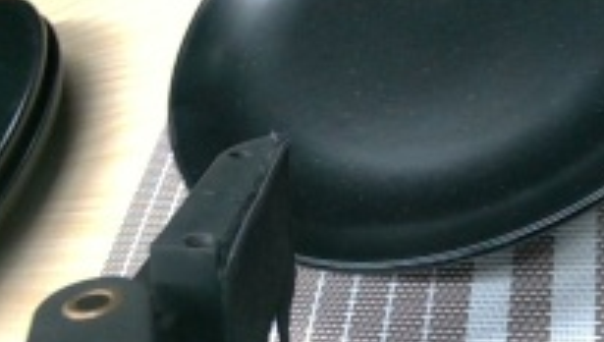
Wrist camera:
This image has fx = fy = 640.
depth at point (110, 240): 272 mm.
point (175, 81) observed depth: 254 mm.
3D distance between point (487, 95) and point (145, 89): 176 mm.
